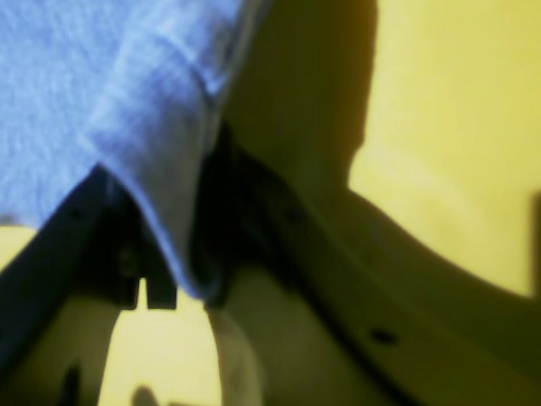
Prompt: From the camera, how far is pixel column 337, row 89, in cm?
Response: 12.0 cm

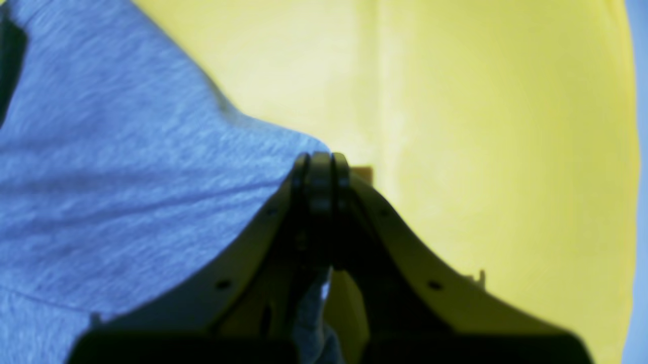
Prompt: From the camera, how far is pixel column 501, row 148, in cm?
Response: 16.3 cm

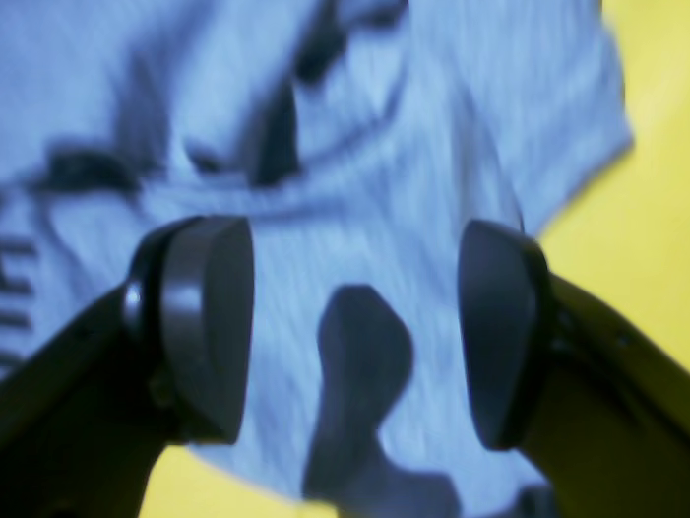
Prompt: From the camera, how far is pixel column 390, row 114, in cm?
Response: 18.6 cm

